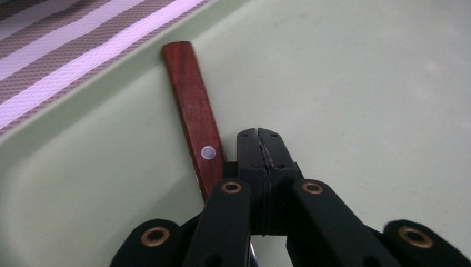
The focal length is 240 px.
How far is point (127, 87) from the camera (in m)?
0.120
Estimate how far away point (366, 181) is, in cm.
12.0
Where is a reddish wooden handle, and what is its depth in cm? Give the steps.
Pixel: (191, 100)
Opposite edges: (182, 123), (212, 115)
Span in pixels = √((212 - 182)² + (123 - 115)²) = 31 px
True span ≈ 1.5 cm
Distance from the camera = focal length × true span / span in pixels = 240 × 1.5 / 31 = 11.6 cm
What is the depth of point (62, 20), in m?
0.134
